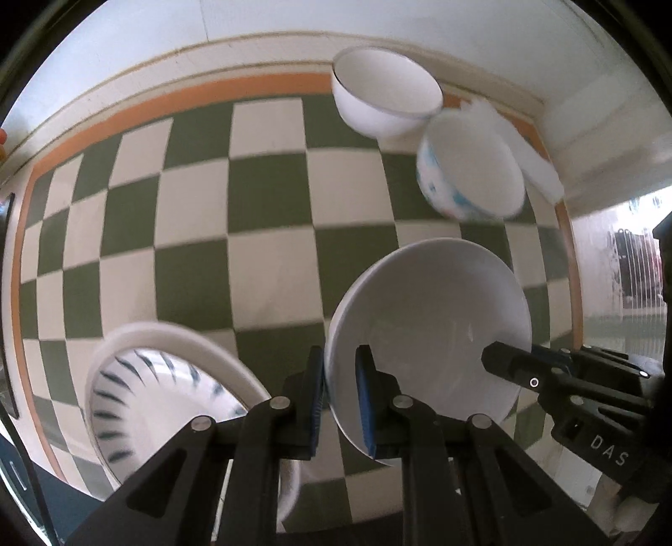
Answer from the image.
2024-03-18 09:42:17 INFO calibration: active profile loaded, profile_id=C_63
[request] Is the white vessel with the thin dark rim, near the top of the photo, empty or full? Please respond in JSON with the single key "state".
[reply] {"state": "empty"}
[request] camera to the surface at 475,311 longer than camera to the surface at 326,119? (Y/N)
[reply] N
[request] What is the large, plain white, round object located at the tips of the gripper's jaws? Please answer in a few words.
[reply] A white bowl
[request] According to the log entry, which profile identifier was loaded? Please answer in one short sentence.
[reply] The loaded profile identifier was C_63.
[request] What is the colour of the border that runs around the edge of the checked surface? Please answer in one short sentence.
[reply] The border is orange.
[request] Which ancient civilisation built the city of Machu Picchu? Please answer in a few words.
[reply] The Inca civilisation
